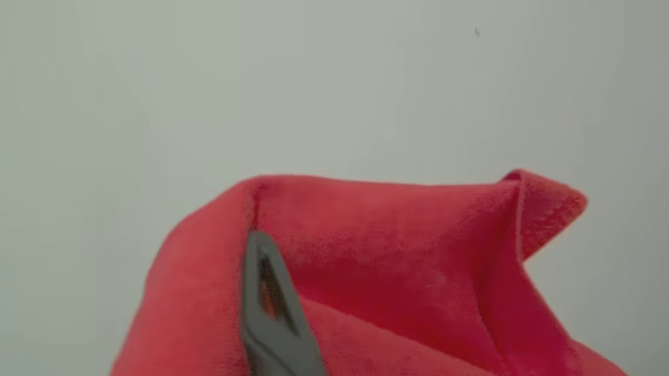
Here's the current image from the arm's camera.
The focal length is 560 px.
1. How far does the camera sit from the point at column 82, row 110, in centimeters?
59.7 cm
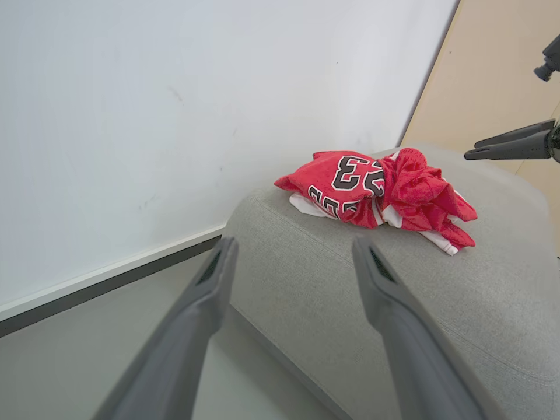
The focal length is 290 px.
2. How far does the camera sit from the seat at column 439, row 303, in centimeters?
34.9 cm
